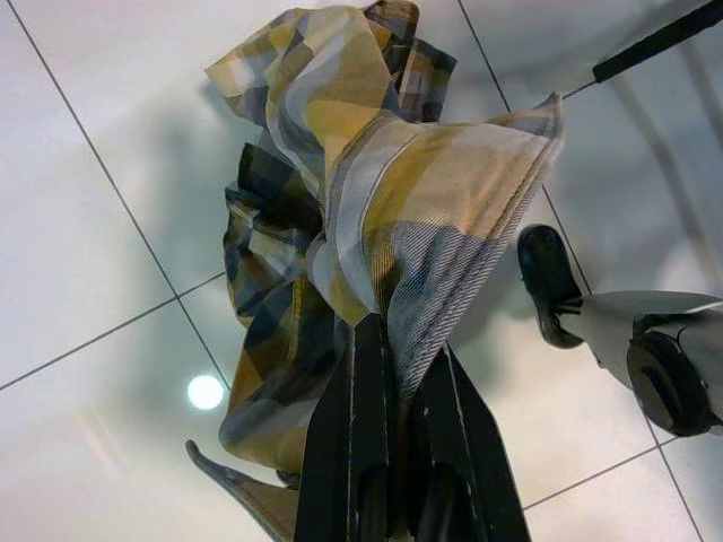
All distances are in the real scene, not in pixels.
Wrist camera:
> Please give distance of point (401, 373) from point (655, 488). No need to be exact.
35 in.
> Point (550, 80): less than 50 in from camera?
Yes.
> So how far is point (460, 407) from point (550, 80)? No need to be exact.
27 in.
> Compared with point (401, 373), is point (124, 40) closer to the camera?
No.
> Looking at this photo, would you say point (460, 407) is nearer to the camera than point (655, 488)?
Yes.
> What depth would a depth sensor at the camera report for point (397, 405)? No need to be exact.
3 in.
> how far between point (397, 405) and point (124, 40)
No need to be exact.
29 in.
